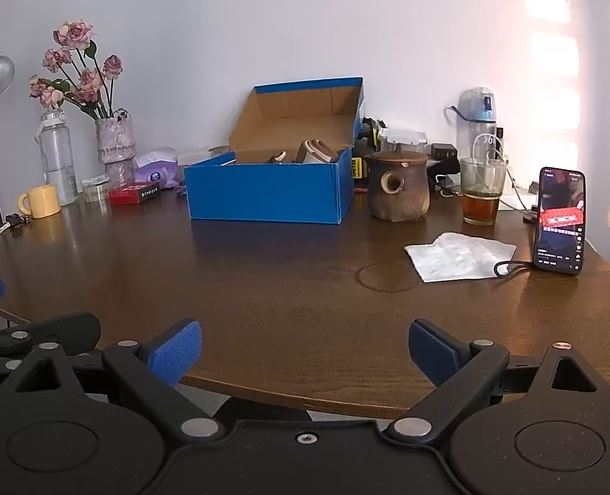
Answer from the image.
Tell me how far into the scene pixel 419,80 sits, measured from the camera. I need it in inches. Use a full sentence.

Relative to the camera, pixel 419,80 sits at a depth of 31.3 in.

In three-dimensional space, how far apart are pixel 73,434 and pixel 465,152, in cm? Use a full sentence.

The 3D distance between pixel 73,434 and pixel 465,152 comes to 93.9 cm.

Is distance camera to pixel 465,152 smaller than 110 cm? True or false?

true

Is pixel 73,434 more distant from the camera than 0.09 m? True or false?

false

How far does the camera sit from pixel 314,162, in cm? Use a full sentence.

Seen from the camera, pixel 314,162 lies at a depth of 58.2 cm.

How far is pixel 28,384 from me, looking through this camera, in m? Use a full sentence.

In camera coordinates, pixel 28,384 has a depth of 0.062 m.

